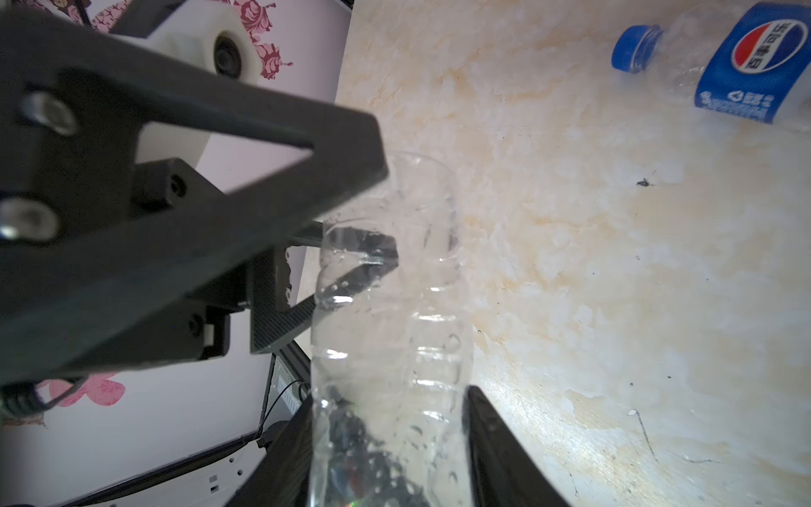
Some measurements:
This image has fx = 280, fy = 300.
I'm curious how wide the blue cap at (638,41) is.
Best guess: 3 cm.

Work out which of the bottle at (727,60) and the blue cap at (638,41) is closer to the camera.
It looks like the bottle is nearer.

